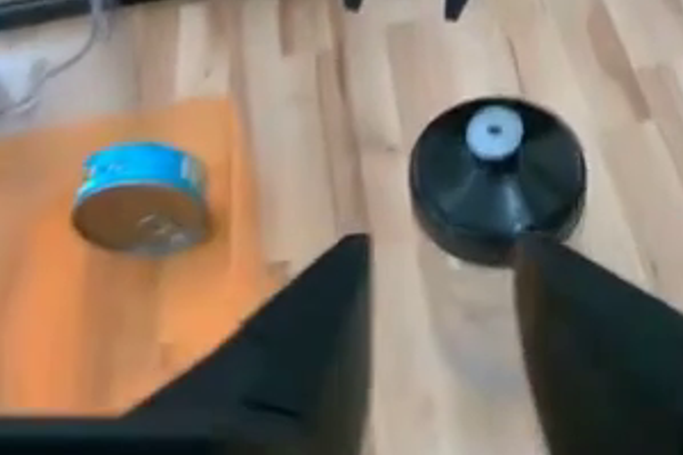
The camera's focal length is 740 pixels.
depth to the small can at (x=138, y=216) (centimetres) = 47.6
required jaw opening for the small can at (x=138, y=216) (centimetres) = 7.7
